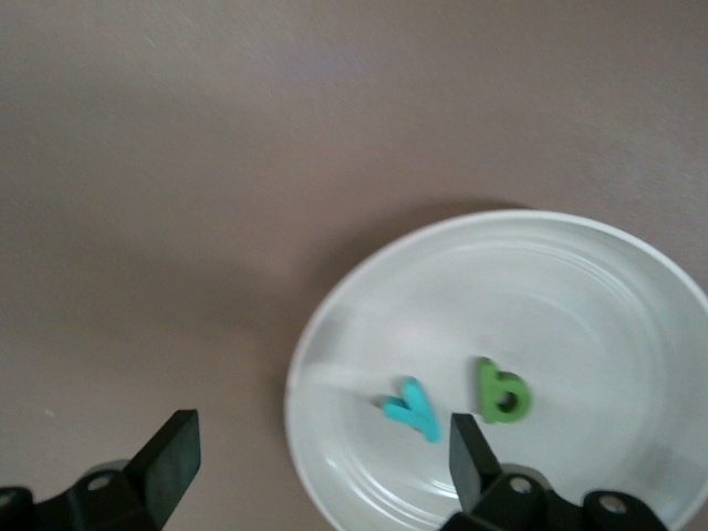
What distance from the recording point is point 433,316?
0.20 metres

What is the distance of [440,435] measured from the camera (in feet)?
0.72

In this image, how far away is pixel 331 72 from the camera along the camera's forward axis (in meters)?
0.18

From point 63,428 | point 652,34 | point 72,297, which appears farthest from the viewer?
point 63,428

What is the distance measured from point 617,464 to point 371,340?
139 mm

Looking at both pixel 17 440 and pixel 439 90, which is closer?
pixel 439 90

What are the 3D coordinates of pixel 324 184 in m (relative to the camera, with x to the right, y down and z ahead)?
(-0.015, -0.038, 0.195)

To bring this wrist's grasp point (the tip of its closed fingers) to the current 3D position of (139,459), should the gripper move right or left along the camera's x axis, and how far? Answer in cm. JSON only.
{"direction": "left", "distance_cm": 4.9}

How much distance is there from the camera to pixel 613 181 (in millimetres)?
186

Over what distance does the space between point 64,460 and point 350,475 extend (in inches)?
6.65

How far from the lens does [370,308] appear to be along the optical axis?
0.653 ft

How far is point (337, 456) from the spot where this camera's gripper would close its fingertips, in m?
0.07

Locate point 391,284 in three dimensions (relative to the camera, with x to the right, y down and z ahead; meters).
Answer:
(0.016, 0.008, 0.195)

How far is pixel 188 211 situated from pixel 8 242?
9.7 cm

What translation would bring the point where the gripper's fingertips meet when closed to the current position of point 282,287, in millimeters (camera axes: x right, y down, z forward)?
(-25, -50, 46)

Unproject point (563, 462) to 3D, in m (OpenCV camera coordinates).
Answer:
(0.107, 0.101, 0.219)

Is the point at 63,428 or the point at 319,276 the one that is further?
the point at 63,428

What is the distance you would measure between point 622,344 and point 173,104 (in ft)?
0.77

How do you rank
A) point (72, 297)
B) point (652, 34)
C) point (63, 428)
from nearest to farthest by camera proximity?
1. point (652, 34)
2. point (72, 297)
3. point (63, 428)

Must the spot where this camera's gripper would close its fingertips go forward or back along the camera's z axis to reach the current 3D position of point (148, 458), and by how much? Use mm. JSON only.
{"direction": "back", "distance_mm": 46}

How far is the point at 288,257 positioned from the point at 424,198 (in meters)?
0.07

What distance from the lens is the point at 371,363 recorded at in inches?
8.27

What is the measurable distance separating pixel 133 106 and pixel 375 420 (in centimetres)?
18.9

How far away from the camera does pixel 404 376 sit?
0.21 m

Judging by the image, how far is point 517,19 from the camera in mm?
173

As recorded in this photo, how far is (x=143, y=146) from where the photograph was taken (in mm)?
196
